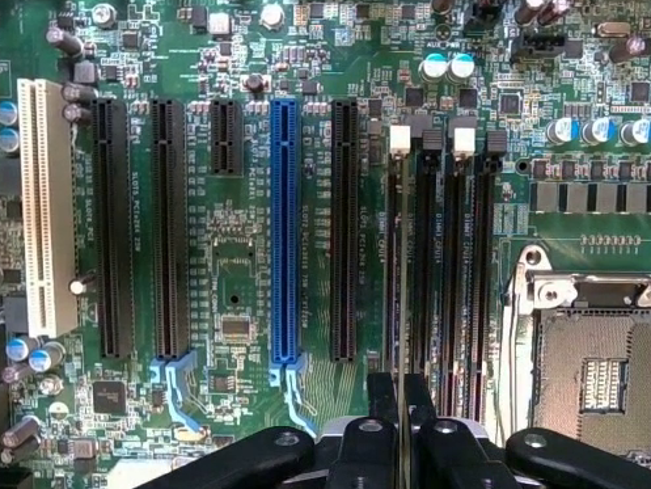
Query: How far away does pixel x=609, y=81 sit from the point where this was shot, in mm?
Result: 175mm
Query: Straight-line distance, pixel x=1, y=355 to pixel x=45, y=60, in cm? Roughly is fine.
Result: 11cm
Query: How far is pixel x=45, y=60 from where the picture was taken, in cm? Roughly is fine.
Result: 19cm
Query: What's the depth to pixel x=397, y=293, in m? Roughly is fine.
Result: 0.19m
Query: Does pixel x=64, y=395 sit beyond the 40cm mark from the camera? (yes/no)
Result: no
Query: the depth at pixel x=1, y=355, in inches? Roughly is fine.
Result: 8in
